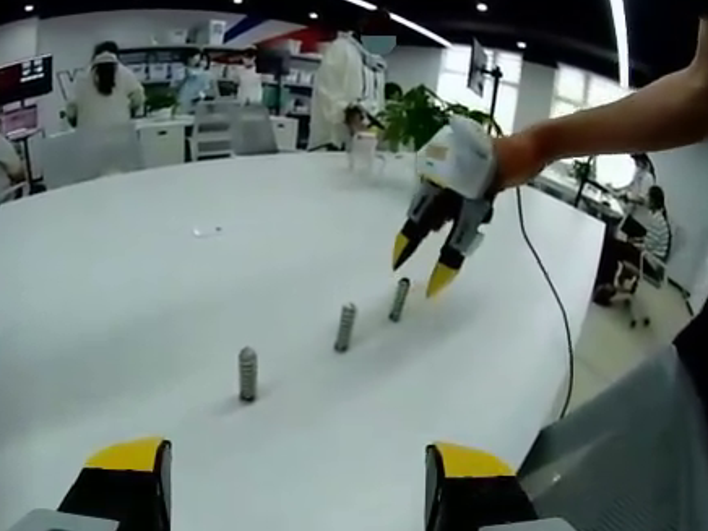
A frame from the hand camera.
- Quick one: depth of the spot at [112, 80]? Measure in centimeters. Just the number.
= 166
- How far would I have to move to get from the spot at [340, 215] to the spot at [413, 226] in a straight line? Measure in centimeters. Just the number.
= 36
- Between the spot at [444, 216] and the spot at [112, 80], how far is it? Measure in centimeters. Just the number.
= 245
